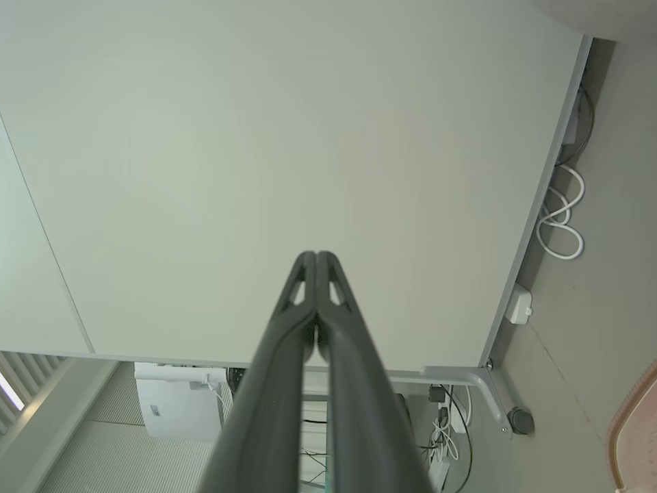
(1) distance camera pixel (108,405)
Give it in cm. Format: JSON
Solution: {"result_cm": 262.2}
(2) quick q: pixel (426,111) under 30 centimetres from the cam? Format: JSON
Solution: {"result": false}
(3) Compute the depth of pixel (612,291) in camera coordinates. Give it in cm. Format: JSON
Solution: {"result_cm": 61.9}
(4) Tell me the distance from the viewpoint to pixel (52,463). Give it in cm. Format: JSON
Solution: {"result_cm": 249.7}
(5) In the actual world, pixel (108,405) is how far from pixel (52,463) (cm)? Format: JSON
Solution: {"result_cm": 61.8}
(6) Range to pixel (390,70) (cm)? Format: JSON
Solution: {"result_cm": 61.5}
